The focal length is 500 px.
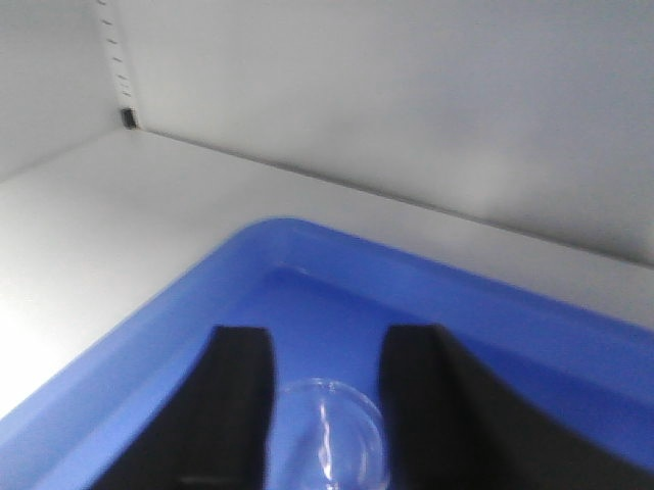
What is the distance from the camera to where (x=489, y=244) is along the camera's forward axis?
0.383m

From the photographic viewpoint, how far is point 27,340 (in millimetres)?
328

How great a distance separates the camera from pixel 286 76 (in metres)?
0.442

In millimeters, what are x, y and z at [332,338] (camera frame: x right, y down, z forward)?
(4, 68, 310)

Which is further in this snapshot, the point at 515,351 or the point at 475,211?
the point at 475,211

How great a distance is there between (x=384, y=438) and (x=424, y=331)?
0.177m

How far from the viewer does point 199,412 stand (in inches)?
3.05

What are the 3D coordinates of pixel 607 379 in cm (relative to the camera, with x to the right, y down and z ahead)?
(15.2, 8.2, 27.5)

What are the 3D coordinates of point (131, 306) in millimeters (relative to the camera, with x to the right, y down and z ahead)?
(-134, 54, 347)

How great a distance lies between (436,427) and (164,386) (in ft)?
0.809

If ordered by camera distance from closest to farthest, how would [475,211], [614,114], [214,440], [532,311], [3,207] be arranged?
[214,440] → [532,311] → [614,114] → [475,211] → [3,207]

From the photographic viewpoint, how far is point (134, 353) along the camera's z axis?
11.21 inches

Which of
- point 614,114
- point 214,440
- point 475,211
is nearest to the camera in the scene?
point 214,440

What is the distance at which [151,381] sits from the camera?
293mm

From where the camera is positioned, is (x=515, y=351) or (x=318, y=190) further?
(x=318, y=190)

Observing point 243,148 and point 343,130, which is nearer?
point 343,130

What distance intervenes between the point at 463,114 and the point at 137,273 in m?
0.269

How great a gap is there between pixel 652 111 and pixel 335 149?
0.787ft

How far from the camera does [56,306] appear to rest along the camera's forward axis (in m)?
0.352

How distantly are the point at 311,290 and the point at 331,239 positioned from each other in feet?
0.123

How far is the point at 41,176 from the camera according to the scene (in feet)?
1.667

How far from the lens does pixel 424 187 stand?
1.401 feet

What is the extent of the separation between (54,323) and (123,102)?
0.324 meters
